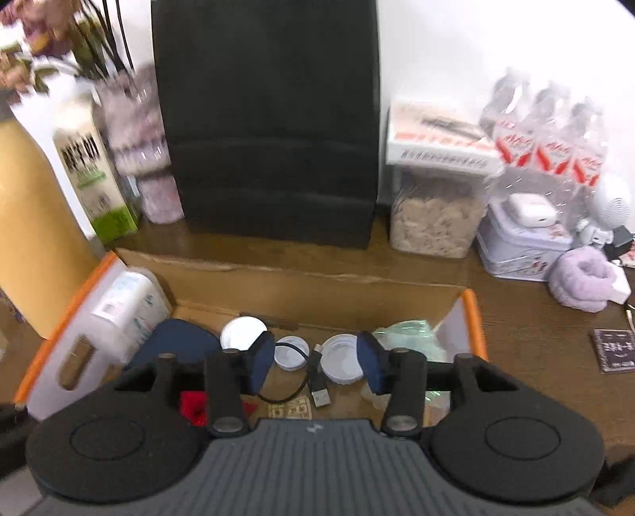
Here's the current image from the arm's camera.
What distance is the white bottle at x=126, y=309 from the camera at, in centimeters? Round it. Looks like 21 centimeters.
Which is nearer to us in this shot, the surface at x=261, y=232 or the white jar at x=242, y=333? The white jar at x=242, y=333 is in front.
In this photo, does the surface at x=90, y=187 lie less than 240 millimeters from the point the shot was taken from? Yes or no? No
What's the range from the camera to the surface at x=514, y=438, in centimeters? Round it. I'd say 4 centimeters.
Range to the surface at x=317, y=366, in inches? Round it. Somewhere near 9 inches.
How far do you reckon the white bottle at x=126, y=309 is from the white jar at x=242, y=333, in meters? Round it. It comes to 0.10 meters.
